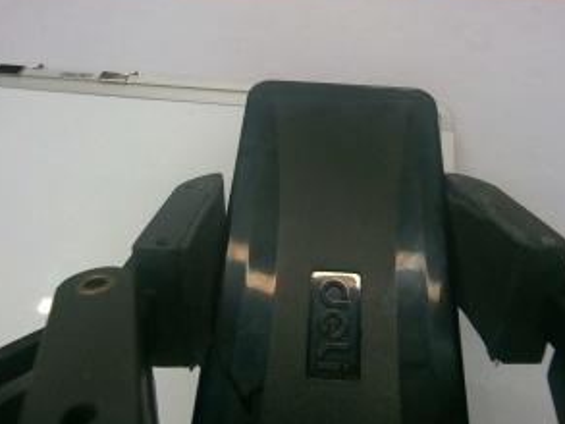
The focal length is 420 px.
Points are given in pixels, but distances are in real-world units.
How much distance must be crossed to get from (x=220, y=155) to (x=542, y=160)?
167mm

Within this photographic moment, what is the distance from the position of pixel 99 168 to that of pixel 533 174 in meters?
0.22

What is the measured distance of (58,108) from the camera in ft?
0.83

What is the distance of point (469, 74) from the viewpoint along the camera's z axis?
0.819 ft

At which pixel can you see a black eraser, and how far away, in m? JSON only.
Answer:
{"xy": [338, 230], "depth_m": 0.087}

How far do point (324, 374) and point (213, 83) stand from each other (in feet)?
0.68

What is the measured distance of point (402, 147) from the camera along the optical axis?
96 mm

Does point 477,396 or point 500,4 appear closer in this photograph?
point 477,396

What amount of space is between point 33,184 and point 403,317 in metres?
0.21

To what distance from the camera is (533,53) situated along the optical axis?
10.09 inches

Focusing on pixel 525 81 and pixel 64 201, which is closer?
pixel 64 201

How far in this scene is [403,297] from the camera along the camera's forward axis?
0.261ft

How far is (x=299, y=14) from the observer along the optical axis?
11.82 inches

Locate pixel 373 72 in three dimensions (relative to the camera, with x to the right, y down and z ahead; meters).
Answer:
(0.057, -0.087, 0.258)

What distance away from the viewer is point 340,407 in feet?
0.23

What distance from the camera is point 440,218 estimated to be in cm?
8.8

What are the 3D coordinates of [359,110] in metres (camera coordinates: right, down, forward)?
(0.019, -0.025, 0.102)

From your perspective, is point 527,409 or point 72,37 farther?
point 72,37
